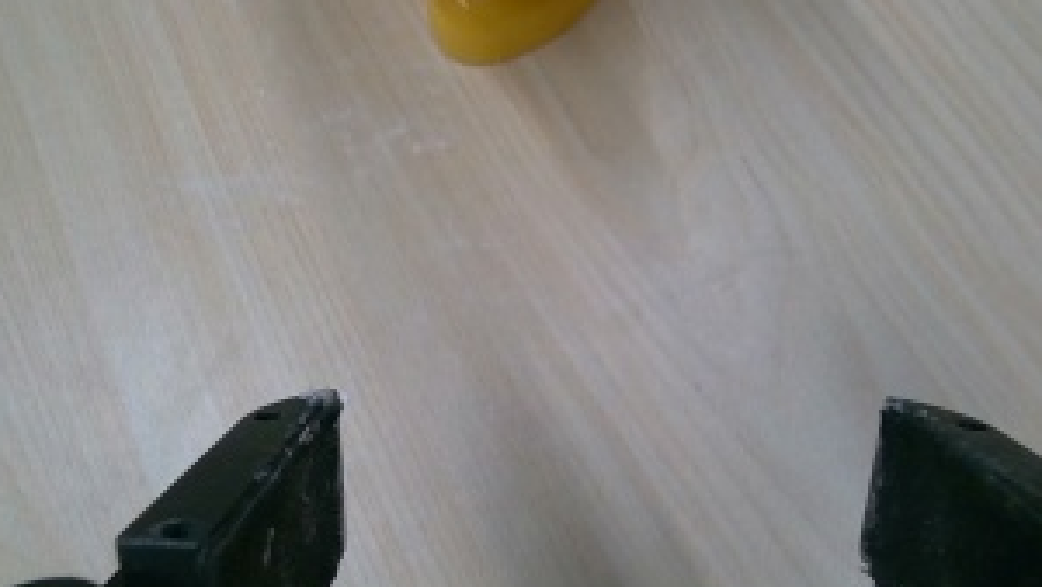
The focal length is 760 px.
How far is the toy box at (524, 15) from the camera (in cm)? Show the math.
Real span ≈ 3.7 cm
Edge pixels: (428, 15), (581, 15)
Apparent span = 581 - 428 = 153 px
Depth = focal length · real span / apparent span = 760 · 3.7 / 153 = 18.4 cm
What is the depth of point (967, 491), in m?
0.078
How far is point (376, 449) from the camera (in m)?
0.166
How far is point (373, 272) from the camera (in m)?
0.178
